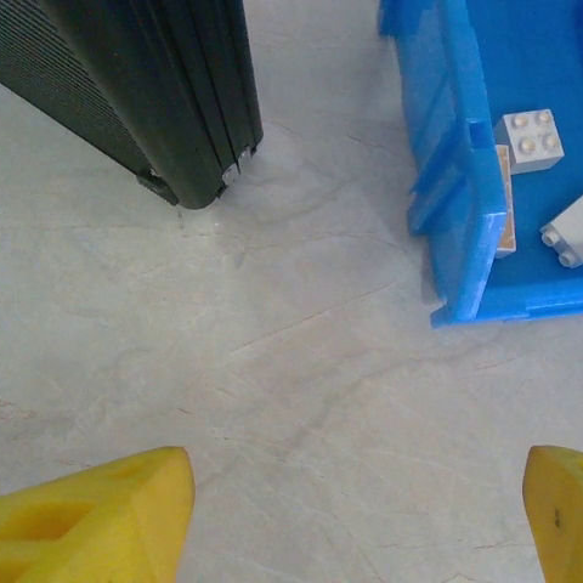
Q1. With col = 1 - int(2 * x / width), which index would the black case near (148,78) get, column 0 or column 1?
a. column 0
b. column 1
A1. b

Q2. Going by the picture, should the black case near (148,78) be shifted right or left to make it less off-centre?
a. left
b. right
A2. b

